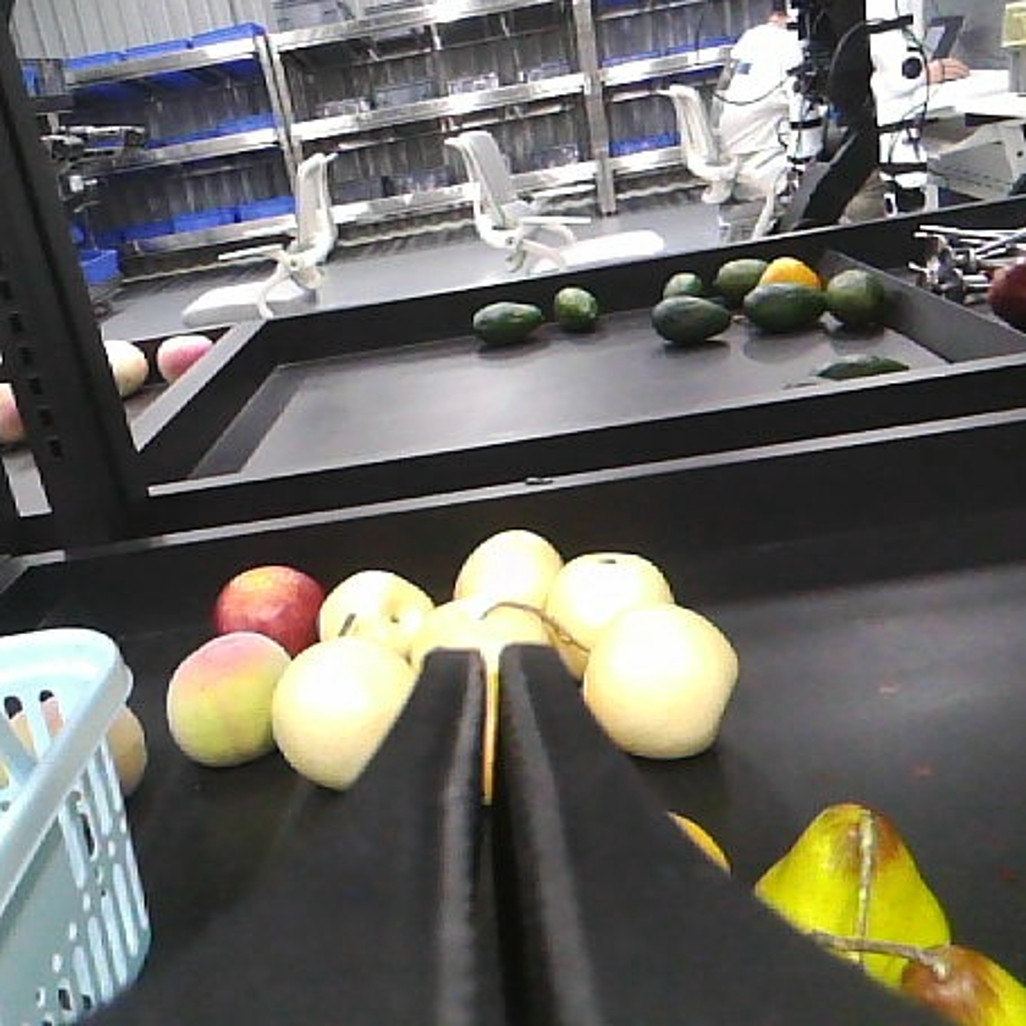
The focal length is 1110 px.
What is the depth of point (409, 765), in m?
0.090
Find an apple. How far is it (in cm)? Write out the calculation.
Location: (224, 682)
Opposite edges: (211, 766), (237, 631)
Size in the image = √((237 − 211)² + (766 − 631)²) = 137 px
Physical size ≈ 8.1 cm
Depth = focal length × physical size / size in the image = 1110 × 8.1 / 137 = 65.6 cm
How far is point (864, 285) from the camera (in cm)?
130.3
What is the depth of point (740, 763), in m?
0.586
